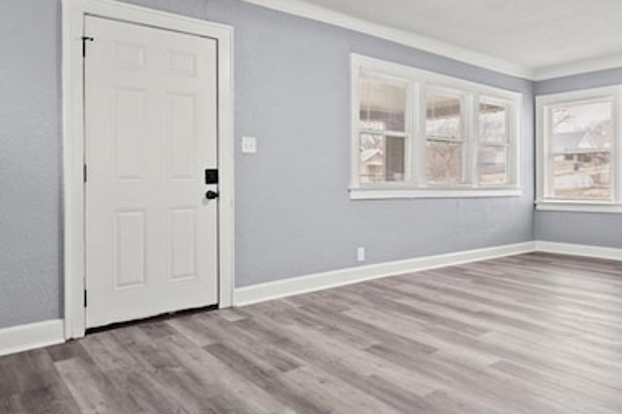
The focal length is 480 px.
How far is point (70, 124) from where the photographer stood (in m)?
3.06

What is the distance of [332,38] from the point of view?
4441 millimetres

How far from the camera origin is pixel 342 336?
308 centimetres

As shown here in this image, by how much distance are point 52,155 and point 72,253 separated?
62 cm

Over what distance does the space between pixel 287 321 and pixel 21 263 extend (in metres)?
1.70

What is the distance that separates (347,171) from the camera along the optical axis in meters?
4.59

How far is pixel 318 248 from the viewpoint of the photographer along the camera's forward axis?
4.39 metres

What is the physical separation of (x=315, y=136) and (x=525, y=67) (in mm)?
3856

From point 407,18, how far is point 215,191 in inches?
101

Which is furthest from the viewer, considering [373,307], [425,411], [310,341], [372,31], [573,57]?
[573,57]

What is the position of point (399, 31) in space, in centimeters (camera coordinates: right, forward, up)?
(94, 497, 186)

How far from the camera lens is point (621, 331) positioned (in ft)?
10.2

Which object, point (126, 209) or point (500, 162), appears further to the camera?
point (500, 162)

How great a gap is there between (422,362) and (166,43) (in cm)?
274

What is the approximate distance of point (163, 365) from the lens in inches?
104

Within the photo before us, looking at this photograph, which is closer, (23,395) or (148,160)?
(23,395)

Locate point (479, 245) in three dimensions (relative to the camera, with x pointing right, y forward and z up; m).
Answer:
(2.12, 6.01, -0.47)

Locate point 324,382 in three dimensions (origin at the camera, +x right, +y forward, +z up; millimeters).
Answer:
(71, 2394, -849)

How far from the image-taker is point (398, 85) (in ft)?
16.8

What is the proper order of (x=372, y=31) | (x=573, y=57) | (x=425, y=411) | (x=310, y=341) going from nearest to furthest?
(x=425, y=411)
(x=310, y=341)
(x=372, y=31)
(x=573, y=57)

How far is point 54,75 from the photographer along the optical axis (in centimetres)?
300

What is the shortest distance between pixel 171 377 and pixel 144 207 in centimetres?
133

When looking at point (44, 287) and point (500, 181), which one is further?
point (500, 181)
